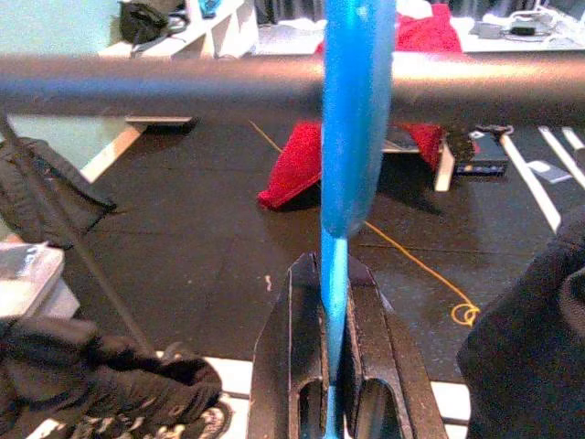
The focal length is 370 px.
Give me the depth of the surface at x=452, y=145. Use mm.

1065 millimetres

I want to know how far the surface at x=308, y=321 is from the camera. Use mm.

73 millimetres

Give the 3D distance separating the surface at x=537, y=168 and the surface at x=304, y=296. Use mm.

1753 millimetres

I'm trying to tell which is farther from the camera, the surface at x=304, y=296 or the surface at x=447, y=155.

the surface at x=447, y=155

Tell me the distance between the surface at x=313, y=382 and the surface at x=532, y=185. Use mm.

1660 millimetres

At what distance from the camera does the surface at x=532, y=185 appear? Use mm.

1424 millimetres

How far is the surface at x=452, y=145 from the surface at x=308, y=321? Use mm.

1118 millimetres

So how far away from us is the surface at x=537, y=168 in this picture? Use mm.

1497 millimetres

